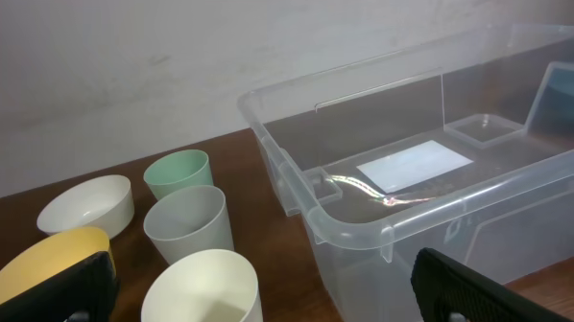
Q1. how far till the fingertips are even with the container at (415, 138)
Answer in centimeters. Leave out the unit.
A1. 35.8

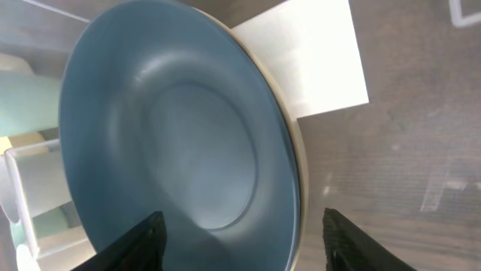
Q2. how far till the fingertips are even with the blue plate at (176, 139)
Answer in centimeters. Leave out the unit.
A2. 11.2

